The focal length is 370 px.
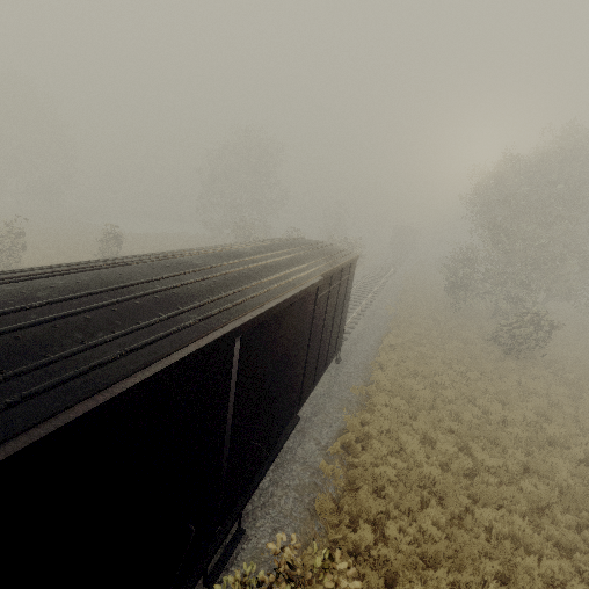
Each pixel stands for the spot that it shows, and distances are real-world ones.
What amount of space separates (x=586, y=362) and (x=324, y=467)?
2001 cm

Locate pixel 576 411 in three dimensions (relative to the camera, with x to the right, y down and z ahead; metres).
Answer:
(11.35, 4.70, 14.98)

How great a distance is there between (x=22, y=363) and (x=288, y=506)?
7.10 metres

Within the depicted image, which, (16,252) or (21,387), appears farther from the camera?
(16,252)

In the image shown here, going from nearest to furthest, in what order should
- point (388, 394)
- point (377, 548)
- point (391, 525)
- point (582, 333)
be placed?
point (377, 548), point (391, 525), point (388, 394), point (582, 333)

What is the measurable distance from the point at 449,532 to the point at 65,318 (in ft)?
30.2

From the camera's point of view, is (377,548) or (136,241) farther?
(136,241)

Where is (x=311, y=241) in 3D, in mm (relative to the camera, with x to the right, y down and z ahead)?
(589, -1818, 12938)

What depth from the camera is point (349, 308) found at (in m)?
24.6

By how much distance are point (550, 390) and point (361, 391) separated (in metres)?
9.39

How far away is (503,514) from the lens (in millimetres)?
9254

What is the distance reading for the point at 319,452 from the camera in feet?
32.9

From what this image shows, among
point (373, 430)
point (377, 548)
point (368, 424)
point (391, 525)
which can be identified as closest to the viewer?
point (377, 548)

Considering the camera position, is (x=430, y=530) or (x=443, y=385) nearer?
(x=430, y=530)

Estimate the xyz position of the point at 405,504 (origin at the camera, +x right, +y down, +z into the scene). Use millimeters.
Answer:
(2709, 5149, 8989)

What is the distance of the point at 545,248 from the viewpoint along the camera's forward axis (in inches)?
964

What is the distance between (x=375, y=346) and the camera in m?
18.9

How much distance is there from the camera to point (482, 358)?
64.7ft
